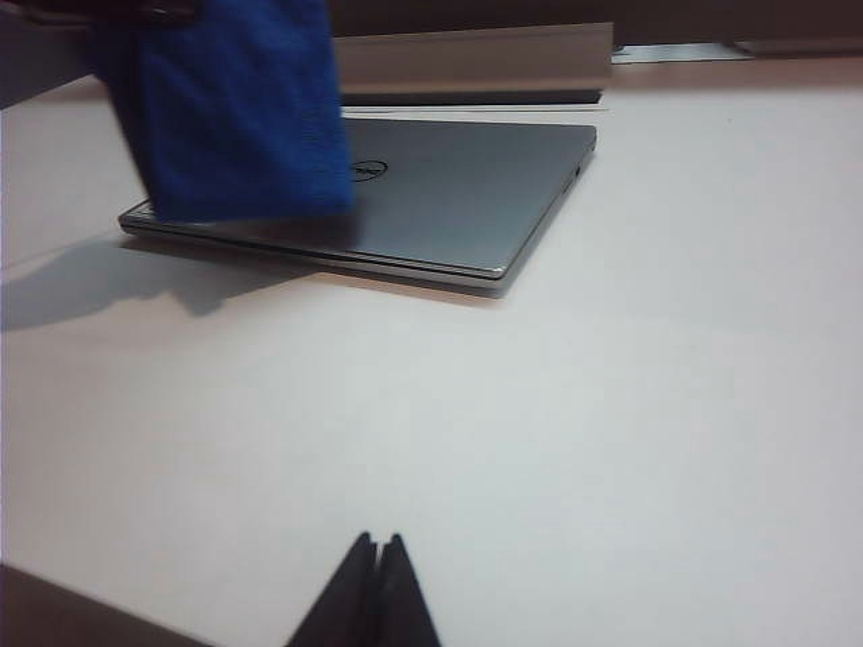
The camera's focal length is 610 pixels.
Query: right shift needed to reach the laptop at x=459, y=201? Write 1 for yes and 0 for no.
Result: 1
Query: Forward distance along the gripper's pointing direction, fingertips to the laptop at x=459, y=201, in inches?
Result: 13.6 inches along the approach axis.
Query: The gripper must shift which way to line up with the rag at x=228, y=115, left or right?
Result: Going by the photo, left.
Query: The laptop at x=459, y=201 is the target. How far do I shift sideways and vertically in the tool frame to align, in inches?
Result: You'd move 0.6 inches right and 2.8 inches down.
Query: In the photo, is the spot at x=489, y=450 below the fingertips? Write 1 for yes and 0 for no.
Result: 0.
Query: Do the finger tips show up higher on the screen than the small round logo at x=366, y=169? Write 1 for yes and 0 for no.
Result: 0.
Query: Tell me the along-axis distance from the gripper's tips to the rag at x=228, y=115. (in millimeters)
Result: Around 291 millimeters to go.
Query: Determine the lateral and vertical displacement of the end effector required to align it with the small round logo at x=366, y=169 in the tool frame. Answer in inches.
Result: Go 2.3 inches left and 2.9 inches down.
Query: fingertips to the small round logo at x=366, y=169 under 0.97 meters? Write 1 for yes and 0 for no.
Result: 1
